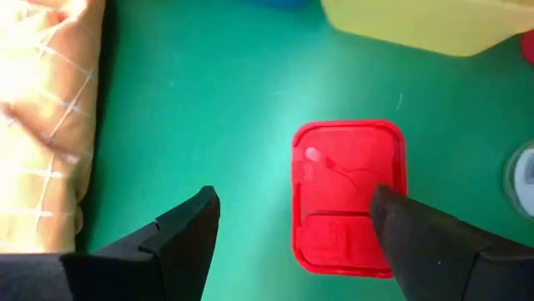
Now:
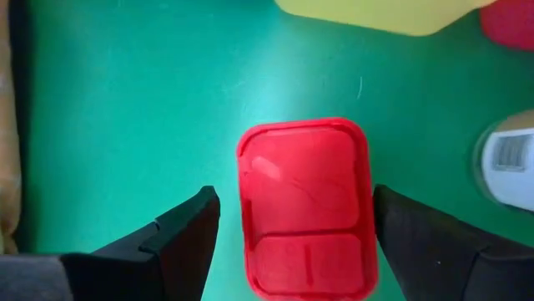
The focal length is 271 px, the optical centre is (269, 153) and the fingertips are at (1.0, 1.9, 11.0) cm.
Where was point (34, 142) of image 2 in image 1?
[107, 127]
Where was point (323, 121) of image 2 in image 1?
[368, 122]
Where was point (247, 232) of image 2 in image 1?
[296, 210]
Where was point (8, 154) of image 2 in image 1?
[87, 133]
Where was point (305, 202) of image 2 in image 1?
[349, 189]
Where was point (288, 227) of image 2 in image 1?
[333, 208]
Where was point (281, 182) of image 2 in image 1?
[329, 171]
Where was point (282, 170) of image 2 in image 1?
[330, 160]
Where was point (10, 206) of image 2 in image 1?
[83, 176]
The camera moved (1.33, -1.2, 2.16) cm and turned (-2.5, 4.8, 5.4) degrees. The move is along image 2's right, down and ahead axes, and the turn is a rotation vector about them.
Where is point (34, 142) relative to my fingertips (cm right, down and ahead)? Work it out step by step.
Match in image 1: (107, 127)
Lens distortion: small
Corrected for the turn = (107, 127) rotated by (2.5, -4.8, -5.4) degrees = (71, 131)
Parallax in x = 71 - 34 = 37 px
Pixels from centre = 71 - 269 = -198 px
Depth = (focal length × move right - pixels from centre × move ahead) / parallax = (271 × 1.33 - (-198) × 2.16) / 37 = (360.43 - (-427.68)) / 37 = 788.11 / 37 = 21.3 cm
Right of the camera ≈ -18.7 cm
Down from the camera ≈ -0.8 cm
From the fingertips = (right, down, depth) - fingertips = (-18.7, -0.8, 21.3) - (1.0, 1.9, 11.0) = (-19.7, -2.7, 10.3) cm
Would the fingertips close on that exact spot? no
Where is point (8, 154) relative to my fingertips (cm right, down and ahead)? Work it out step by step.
Match in image 1: (87, 133)
Lens distortion: small
Corrected for the turn = (87, 133) rotated by (2.5, -4.8, -5.4) degrees = (50, 139)
Parallax in x = 50 - 8 = 42 px
Pixels from centre = 50 - 269 = -219 px
Depth = (focal length × move right - pixels from centre × move ahead) / parallax = (271 × 1.33 - (-219) × 2.16) / 42 = (360.43 - (-473.04)) / 42 = 833.47 / 42 = 19.8 cm
Right of the camera ≈ -19.3 cm
Down from the camera ≈ 0.1 cm
From the fingertips = (right, down, depth) - fingertips = (-19.3, 0.1, 19.8) - (1.0, 1.9, 11.0) = (-20.3, -1.8, 8.8) cm
Would the fingertips close on that exact spot? no
